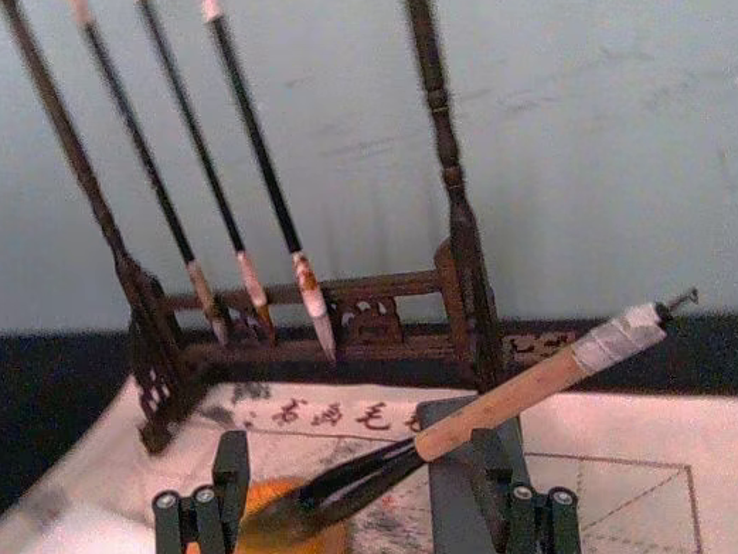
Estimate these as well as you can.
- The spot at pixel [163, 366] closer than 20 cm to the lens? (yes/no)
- no
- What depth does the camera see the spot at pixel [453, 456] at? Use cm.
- 25.9 cm
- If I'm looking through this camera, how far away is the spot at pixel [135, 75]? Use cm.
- 46.7 cm
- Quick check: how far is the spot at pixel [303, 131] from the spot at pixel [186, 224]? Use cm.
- 17.0 cm
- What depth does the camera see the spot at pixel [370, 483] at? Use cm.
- 26.2 cm
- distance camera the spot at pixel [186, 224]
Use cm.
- 53.3 cm
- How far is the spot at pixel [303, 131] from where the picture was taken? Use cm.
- 44.1 cm
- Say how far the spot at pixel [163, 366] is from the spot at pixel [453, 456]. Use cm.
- 26.2 cm
